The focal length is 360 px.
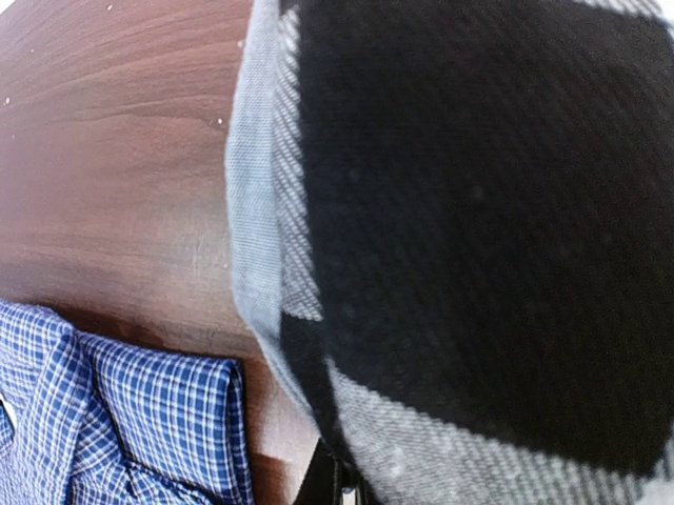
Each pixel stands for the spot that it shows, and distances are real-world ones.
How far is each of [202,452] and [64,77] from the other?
24.0 cm

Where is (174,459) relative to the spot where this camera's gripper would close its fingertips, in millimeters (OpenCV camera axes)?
(-65, 24, 16)

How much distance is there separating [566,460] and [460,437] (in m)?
0.026

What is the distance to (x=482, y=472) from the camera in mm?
65

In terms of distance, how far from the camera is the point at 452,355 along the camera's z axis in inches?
2.89

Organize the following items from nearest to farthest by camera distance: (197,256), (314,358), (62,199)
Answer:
(314,358)
(197,256)
(62,199)

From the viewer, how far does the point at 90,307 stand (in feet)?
0.477

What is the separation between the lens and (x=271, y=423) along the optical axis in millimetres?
120

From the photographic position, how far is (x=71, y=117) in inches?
6.34

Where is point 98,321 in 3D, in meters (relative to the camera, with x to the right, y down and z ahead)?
(-0.118, 0.034, 0.143)

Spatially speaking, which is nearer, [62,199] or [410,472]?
[410,472]

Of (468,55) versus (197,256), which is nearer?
(468,55)

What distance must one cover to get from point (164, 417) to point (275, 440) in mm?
42

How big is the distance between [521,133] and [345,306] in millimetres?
58

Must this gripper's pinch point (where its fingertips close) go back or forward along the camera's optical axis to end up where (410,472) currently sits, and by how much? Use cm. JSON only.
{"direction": "back", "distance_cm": 2.3}

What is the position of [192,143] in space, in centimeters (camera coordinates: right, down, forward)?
(-6.2, -4.5, 13.6)

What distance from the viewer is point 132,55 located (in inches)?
5.97

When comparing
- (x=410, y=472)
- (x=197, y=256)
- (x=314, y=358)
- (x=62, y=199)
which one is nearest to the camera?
(x=410, y=472)

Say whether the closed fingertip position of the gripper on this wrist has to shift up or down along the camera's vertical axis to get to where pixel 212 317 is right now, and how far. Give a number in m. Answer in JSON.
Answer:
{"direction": "up", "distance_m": 0.029}

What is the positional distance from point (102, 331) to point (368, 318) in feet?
0.452

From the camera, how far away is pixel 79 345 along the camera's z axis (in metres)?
0.112

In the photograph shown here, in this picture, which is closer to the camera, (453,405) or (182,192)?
(453,405)

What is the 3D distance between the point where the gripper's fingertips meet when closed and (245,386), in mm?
49

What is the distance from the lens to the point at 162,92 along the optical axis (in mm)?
143

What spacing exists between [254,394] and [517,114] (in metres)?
0.123

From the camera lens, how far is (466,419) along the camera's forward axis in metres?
0.069

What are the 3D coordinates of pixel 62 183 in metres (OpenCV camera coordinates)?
(-0.159, -0.038, 0.158)
